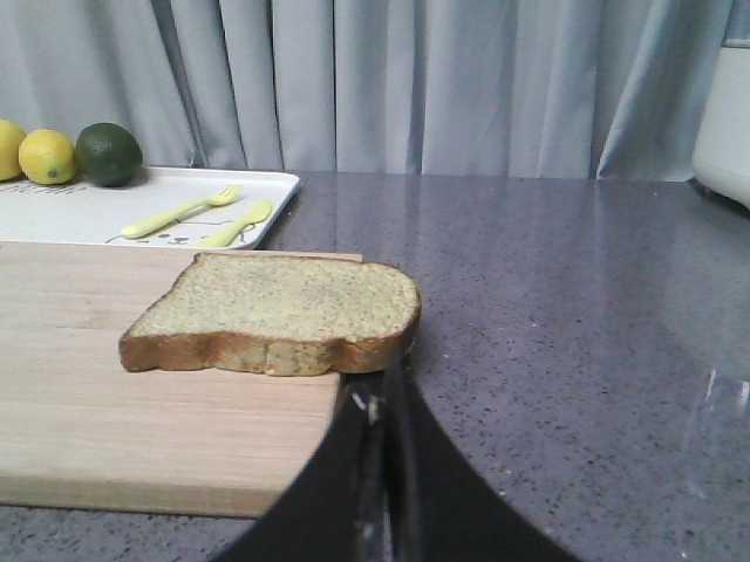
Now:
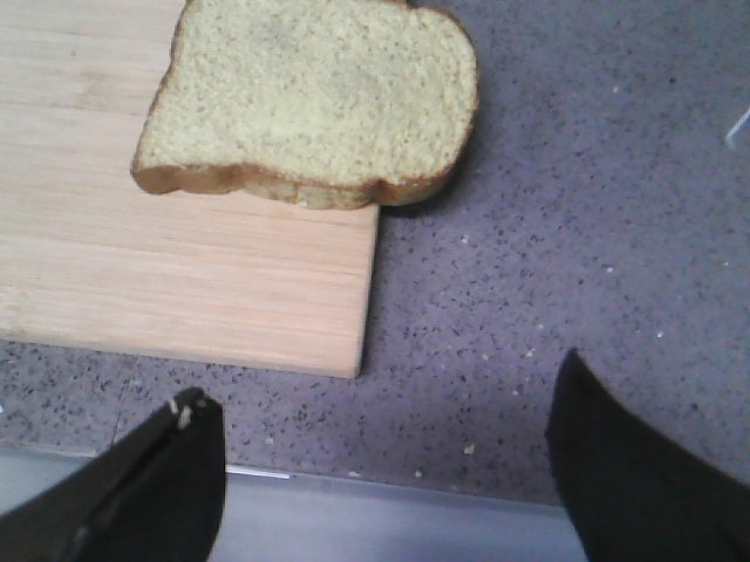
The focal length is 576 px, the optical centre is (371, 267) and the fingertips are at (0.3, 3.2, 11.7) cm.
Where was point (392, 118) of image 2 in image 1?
[350, 309]
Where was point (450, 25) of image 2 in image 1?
[393, 270]
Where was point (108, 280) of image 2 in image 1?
[69, 427]
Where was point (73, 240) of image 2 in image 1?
[44, 402]
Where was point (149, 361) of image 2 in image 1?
[85, 514]
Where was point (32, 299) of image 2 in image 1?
out of view
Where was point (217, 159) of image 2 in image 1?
[199, 330]
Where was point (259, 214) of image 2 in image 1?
[229, 381]
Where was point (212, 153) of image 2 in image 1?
[196, 328]
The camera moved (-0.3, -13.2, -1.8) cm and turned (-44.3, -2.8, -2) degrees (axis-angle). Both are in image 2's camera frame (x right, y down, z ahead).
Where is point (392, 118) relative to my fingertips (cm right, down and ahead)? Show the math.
In image 1: (350, 309)
Lens distortion: small
With the camera's turn undone = (350, 309) rotated by (44.3, 2.8, 2) degrees = (386, -219)
Parallax in y = -219 - 118 = -337 px
Pixels from centre = -219 - 267 = -486 px
Depth = (focal length * move down - pixels from centre * move ahead) / parallax = (576 * (-13.2) - (-486) * (-1.8)) / (-337) = (-7603.2 - 874.8) / (-337) = -8478 / (-337) = 25.2 cm
Right of the camera = (x - centre x) * depth / focal length = (392 - 371) * 25.2 / 576 = 0.9 cm
Down from the camera = (y - centre y) * depth / focal length = (118 - 267) * 25.2 / 576 = -6.5 cm
Offset = (right, down, depth) - fingertips = (0.9, -6.5, 25.2) - (0.3, 3.2, 11.7) = (0.6, -9.7, 13.5) cm
Would the fingertips close on that exact spot? no
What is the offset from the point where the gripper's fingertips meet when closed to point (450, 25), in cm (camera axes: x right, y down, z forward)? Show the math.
In image 1: (393, 270)
Lens distortion: small
With the camera's turn undone = (393, 270) rotated by (44.3, 2.8, 2) degrees = (447, -288)
Parallax in y = -288 - 25 = -313 px
Pixels from centre = -288 - 267 = -555 px
Depth = (focal length * move down - pixels from centre * move ahead) / parallax = (576 * (-13.2) - (-555) * (-1.8)) / (-313) = (-7603.2 - 999) / (-313) = -8602.2 / (-313) = 27.5 cm
Right of the camera = (x - centre x) * depth / focal length = (450 - 371) * 27.5 / 576 = 3.8 cm
Down from the camera = (y - centre y) * depth / focal length = (25 - 267) * 27.5 / 576 = -11.6 cm
Offset = (right, down, depth) - fingertips = (3.8, -11.6, 27.5) - (0.3, 3.2, 11.7) = (3.5, -14.8, 15.8) cm
Would the fingertips close on that exact spot? no
